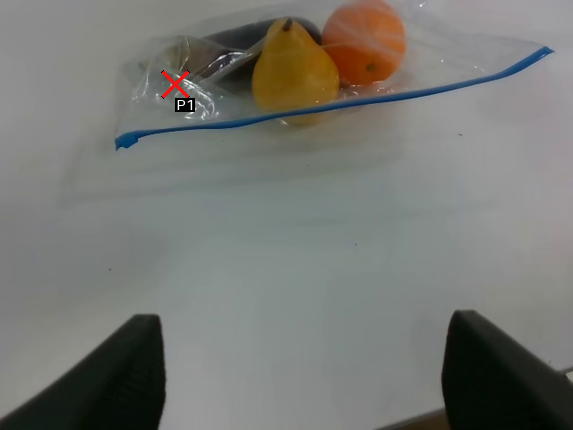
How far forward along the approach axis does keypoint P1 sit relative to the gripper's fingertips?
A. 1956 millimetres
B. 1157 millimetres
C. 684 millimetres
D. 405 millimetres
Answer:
D. 405 millimetres
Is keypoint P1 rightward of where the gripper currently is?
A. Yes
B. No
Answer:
B. No
